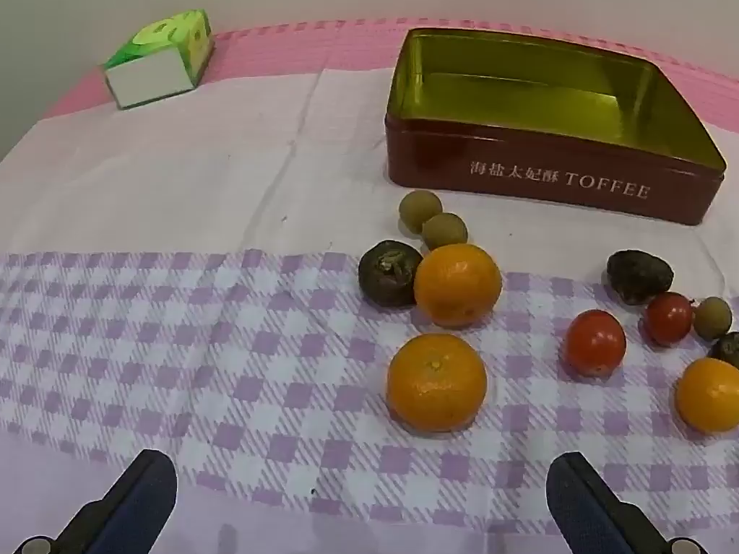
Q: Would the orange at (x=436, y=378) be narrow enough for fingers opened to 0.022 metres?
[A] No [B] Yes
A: [A]
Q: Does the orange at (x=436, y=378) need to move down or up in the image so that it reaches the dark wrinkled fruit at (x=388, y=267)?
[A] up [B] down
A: [A]
